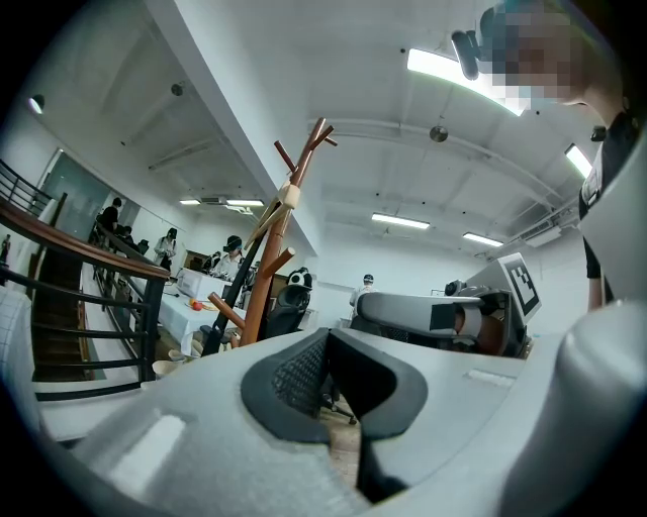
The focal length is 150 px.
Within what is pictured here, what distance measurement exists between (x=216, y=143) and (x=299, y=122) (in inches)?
77.52

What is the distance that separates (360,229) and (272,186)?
3150 millimetres

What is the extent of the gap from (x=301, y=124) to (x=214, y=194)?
3.941 m

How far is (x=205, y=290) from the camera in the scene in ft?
4.098

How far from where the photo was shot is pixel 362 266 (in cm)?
396.7

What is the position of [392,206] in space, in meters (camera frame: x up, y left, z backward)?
(1.154, -1.577, -3.275)

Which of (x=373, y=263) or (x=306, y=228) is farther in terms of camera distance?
(x=373, y=263)

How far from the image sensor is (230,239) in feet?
7.268

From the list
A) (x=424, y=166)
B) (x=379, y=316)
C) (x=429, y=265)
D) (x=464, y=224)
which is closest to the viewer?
(x=379, y=316)

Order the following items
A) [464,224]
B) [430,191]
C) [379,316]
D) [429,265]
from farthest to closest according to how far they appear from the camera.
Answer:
[429,265] > [464,224] > [430,191] > [379,316]

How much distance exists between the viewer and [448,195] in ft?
7.967

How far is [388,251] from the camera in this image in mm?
3982

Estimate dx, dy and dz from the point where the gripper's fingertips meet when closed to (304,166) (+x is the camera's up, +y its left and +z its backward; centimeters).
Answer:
(30.0, 6.2, -27.0)

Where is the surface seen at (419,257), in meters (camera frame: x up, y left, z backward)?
(-0.051, -2.605, -3.827)

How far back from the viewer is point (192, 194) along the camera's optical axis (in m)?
4.216

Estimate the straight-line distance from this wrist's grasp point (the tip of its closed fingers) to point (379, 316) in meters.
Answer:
0.036

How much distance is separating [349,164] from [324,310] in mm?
3369

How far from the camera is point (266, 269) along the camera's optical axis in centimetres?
28.7

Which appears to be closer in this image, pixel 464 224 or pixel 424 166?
pixel 424 166

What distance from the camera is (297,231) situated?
107.11 inches

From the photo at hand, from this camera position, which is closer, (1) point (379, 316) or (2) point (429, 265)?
(1) point (379, 316)

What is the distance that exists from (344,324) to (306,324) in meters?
0.938

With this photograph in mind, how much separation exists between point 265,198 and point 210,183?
189.3 cm

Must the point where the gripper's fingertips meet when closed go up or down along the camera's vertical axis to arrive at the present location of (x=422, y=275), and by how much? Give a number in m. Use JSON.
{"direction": "down", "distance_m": 0.460}

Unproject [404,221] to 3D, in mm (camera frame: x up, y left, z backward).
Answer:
(688, -1593, -2792)

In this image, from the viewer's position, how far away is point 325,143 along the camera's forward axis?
86.92 inches

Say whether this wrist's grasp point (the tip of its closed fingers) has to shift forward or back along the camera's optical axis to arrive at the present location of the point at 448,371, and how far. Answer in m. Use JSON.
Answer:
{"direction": "back", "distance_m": 0.066}
